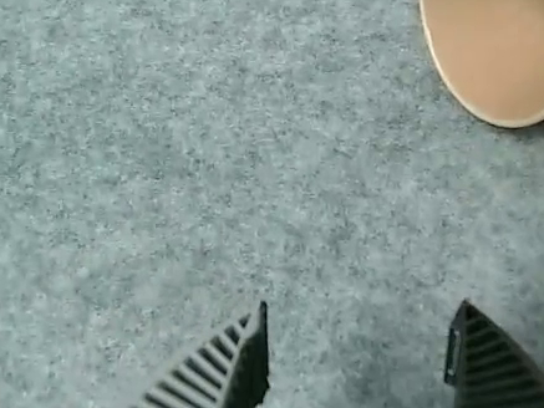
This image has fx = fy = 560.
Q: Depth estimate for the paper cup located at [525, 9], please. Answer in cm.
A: About 19.7 centimeters.
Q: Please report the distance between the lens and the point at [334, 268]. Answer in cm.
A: Around 18.4 centimeters.
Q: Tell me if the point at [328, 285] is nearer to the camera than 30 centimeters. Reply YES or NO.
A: YES
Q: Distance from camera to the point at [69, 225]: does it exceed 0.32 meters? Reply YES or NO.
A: NO
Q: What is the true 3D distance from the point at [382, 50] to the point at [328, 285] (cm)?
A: Estimated: 9.7 centimeters.
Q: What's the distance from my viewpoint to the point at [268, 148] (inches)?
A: The depth is 8.2 inches.
